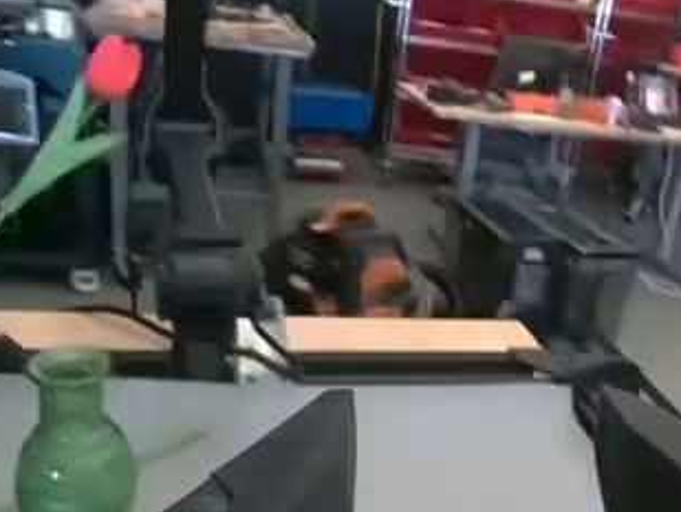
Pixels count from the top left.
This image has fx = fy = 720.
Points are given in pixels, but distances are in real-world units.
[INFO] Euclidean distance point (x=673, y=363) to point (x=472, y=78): 213 cm.
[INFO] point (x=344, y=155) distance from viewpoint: 435 cm.
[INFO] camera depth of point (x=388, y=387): 70 cm.
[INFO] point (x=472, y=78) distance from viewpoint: 413 cm.
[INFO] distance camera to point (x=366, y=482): 57 cm.
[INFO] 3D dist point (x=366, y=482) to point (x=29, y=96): 217 cm.
